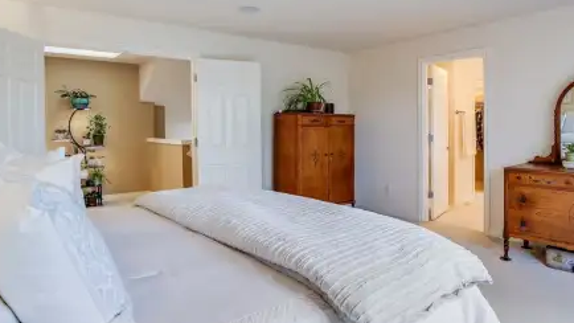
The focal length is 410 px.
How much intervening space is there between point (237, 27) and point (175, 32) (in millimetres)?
626

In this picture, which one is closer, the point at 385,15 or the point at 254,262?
the point at 254,262

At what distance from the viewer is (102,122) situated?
6.31 m

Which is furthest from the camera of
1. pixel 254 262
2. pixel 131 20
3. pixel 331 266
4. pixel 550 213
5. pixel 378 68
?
pixel 378 68

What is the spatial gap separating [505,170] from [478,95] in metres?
4.34

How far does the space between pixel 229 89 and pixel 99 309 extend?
3.52m

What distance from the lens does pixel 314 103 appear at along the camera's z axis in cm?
471

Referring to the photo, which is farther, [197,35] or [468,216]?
[468,216]

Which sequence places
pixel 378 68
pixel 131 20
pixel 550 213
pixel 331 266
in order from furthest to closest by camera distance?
pixel 378 68 → pixel 131 20 → pixel 550 213 → pixel 331 266

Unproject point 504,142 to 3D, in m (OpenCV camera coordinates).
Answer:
(2.13, -0.19, 3.96)

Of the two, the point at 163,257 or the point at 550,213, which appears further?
the point at 550,213

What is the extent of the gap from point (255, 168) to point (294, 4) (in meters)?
1.87

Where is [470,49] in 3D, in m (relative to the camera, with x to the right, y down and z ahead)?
(1.89, -1.15, 4.10)

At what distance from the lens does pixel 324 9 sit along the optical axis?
11.5ft

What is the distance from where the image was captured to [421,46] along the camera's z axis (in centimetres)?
456

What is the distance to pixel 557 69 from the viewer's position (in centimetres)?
355

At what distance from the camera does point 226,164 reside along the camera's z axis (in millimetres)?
4340

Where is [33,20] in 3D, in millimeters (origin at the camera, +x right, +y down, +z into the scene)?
(-2103, -1174, 3346)

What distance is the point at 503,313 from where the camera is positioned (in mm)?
2508

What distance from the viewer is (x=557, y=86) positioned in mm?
3574

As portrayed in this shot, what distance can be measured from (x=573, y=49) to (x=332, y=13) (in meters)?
2.11

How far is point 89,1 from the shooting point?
3.27 metres

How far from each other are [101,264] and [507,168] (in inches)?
131
